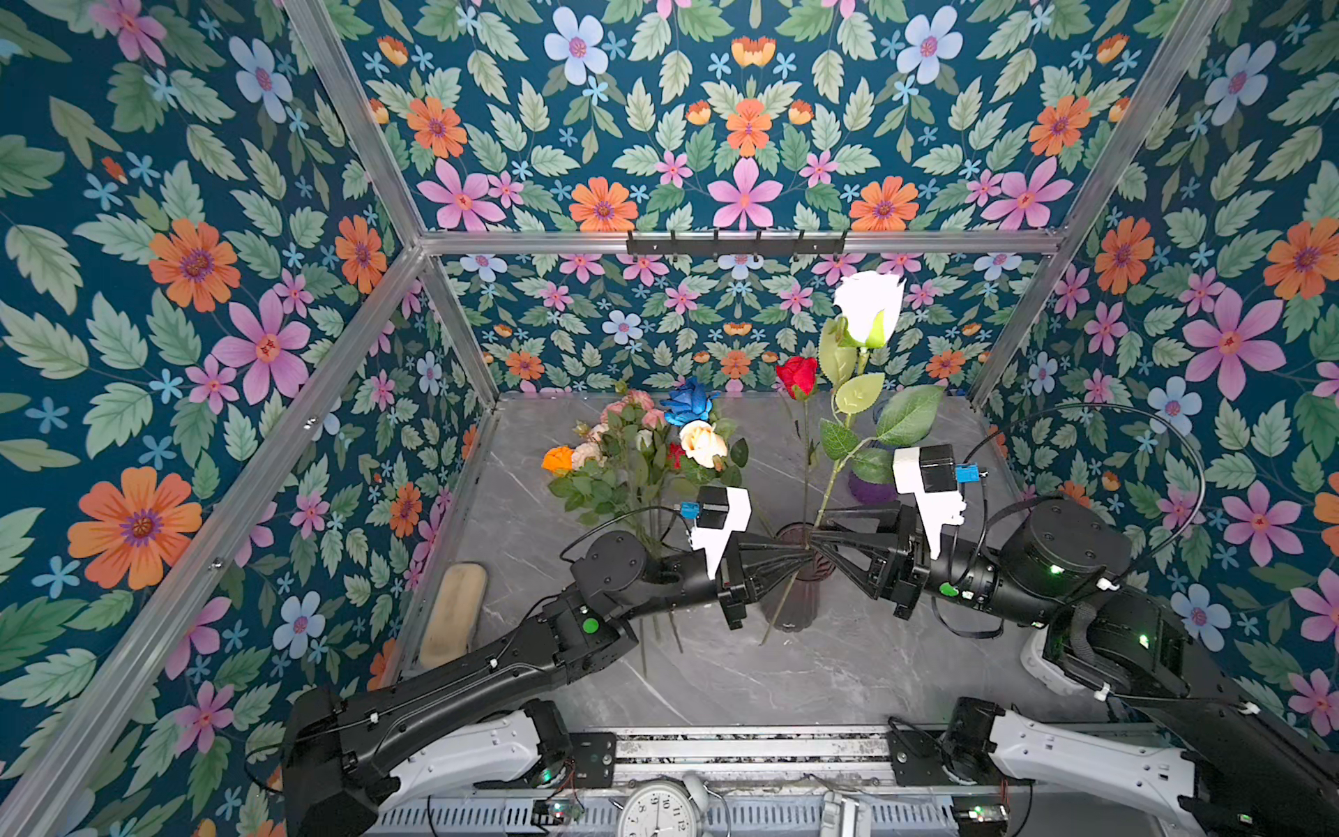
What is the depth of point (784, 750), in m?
0.77
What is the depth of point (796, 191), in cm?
88.5
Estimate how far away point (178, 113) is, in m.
0.55
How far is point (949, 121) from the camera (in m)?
0.80
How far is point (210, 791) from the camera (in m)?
0.58
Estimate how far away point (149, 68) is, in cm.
51.9
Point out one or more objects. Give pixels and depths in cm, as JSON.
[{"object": "orange yellow artificial rose", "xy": [558, 460], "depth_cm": 105.0}, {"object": "blue artificial flower", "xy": [692, 402], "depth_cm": 61.1}, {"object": "aluminium front mounting rail", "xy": [737, 746], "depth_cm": 77.2}, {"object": "black hook rail", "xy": [791, 245], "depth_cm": 93.8}]
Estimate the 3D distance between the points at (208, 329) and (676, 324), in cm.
73.8
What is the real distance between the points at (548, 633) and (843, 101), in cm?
84.4
